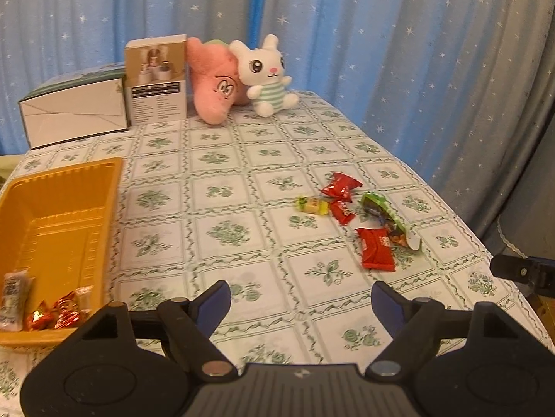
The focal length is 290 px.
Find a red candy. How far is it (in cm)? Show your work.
Position in the image: (340, 211)
Edges: (331, 202), (350, 221)
Apparent size = √((350 − 331)² + (221 − 202)²) = 27 px
Physical size ≈ 3.7 cm
Depth = focal length × physical size / apparent size = 290 × 3.7 / 27 = 39.7 cm
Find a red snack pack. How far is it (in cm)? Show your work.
Position in the image: (376, 242)
Edges: (362, 252), (390, 247)
Apparent size = √((390 − 362)² + (252 − 247)²) = 28 px
Physical size ≈ 3.6 cm
Depth = focal length × physical size / apparent size = 290 × 3.6 / 28 = 37.3 cm
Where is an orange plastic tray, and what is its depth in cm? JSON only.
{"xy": [56, 216], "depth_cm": 31.8}
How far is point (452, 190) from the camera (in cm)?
117.7
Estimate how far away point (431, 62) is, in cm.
82.4
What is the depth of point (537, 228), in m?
0.917
